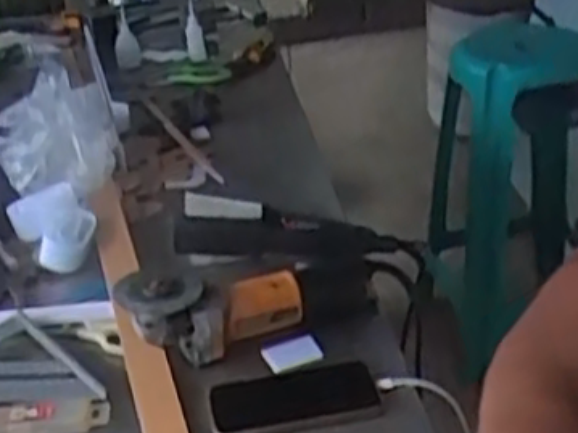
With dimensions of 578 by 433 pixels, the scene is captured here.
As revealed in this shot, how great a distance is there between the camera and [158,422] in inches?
36.64

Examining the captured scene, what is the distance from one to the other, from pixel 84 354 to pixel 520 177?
1.279 m

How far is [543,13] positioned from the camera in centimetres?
249.0

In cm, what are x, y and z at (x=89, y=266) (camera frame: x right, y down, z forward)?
(-24.5, 6.1, 123.3)

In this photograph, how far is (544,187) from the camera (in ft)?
7.068

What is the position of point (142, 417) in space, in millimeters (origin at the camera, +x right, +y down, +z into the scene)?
(-136, 188, 936)

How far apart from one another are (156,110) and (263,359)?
0.723 m

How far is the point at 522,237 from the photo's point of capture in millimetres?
2186

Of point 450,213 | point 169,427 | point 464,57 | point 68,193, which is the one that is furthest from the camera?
point 450,213

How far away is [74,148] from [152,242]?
0.174m

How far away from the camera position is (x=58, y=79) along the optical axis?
4.647 ft

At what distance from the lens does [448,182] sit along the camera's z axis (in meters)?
2.171

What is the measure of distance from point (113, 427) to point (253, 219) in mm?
340

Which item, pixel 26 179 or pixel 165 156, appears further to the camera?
pixel 165 156

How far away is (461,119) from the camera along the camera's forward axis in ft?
6.813

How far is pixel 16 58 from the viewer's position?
6.716ft

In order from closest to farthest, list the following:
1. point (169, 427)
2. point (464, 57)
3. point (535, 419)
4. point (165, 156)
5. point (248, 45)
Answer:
point (535, 419), point (169, 427), point (165, 156), point (248, 45), point (464, 57)

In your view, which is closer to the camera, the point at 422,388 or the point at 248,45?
the point at 422,388

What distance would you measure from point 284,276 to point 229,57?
772mm

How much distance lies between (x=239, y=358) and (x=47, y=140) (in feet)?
1.563

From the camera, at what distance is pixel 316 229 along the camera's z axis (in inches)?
47.25

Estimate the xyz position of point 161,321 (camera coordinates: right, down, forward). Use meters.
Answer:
(-0.125, 0.103, 0.990)

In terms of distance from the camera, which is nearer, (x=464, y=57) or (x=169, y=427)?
(x=169, y=427)
